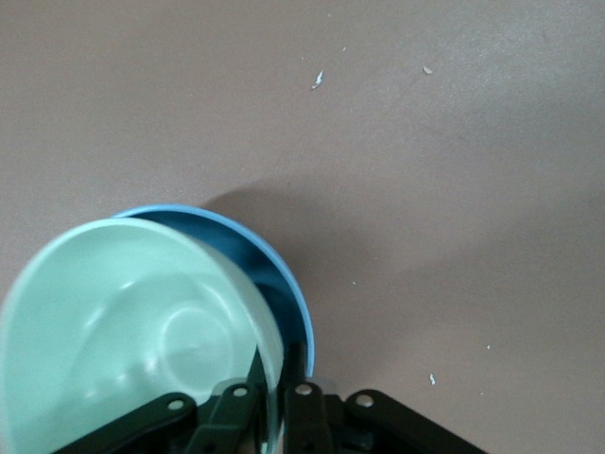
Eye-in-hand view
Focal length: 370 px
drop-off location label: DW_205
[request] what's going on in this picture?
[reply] a black gripper is at the rim of a pale green cup that overlaps a blue one, on a plain brownish surface with a few white specks.
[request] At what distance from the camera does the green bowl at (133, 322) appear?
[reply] 18.8cm
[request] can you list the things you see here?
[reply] two cups, black gripper, table-like surface, small white bits
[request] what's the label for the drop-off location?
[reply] DW_205
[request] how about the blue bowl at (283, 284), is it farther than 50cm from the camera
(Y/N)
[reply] N
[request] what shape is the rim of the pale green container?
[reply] it's round.
